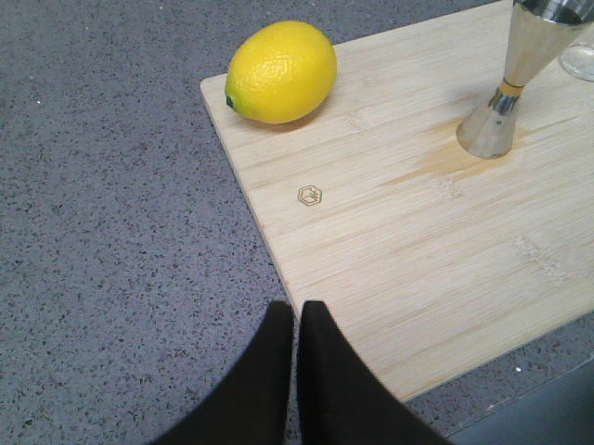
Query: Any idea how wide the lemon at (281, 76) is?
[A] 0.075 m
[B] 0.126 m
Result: A
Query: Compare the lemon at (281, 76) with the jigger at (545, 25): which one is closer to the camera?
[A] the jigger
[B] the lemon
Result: A
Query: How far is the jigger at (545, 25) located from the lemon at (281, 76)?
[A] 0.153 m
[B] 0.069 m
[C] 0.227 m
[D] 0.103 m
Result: A
